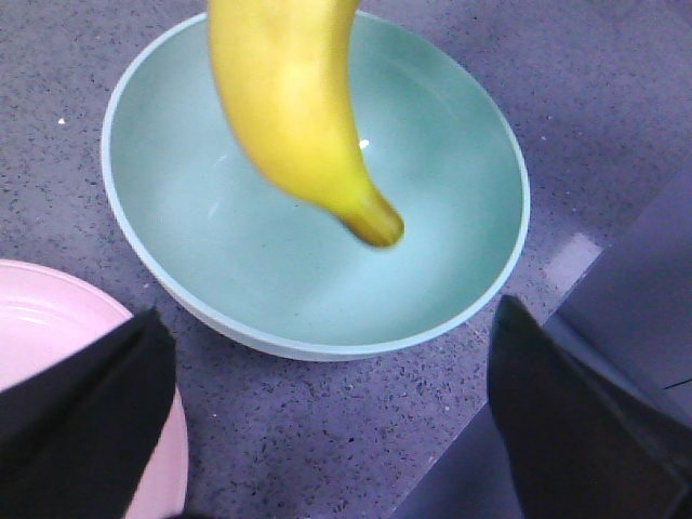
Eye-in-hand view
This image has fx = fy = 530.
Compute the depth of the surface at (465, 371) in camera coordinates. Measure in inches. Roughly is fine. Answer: It's about 12 inches away.
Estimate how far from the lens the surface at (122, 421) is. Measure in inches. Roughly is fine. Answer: Close to 4 inches.
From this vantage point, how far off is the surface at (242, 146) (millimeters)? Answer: Roughly 138 millimeters.
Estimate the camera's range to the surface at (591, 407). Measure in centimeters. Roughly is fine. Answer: I'd say 8 centimeters.
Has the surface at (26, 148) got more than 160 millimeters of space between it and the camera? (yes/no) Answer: yes
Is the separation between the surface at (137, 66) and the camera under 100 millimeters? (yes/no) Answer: no
